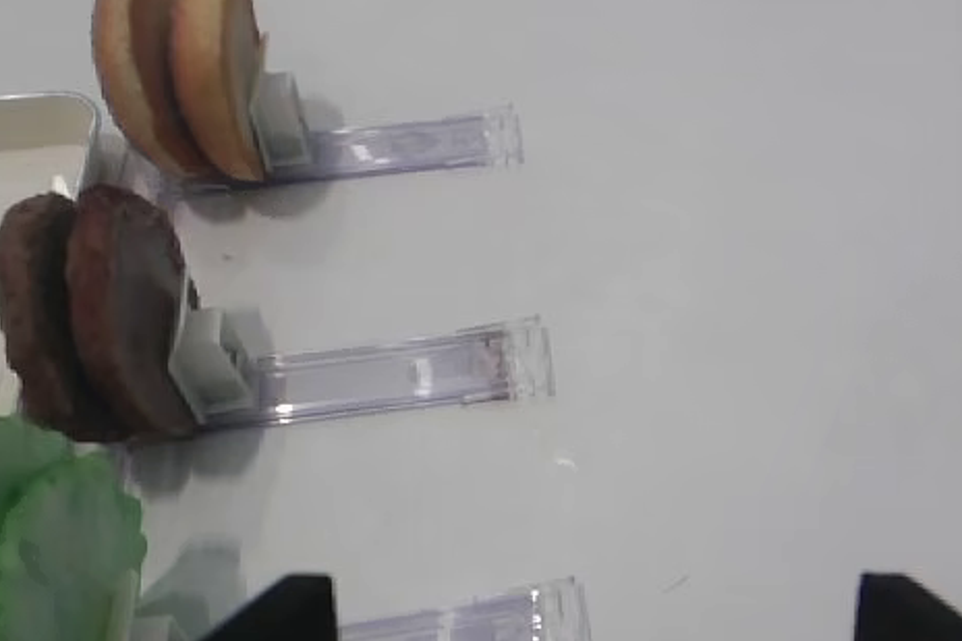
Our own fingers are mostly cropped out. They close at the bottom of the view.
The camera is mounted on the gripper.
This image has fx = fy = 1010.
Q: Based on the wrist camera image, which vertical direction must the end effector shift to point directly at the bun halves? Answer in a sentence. Going by the hand-eye camera, the hand must shift toward the bun halves up.
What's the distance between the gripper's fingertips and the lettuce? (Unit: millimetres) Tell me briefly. Straight-line range from the fingertips to the lettuce: 191 millimeters.
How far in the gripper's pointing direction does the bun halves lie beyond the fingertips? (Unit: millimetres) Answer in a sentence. For the fingertips to be even with the bun halves, the arm must advance 340 millimeters.
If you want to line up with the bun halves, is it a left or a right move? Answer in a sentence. To reach the bun halves, the hand has to go left.
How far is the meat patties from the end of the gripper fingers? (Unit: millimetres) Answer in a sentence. The Euclidean distance from the gripper fingertips to the meat patties is 268 millimeters.
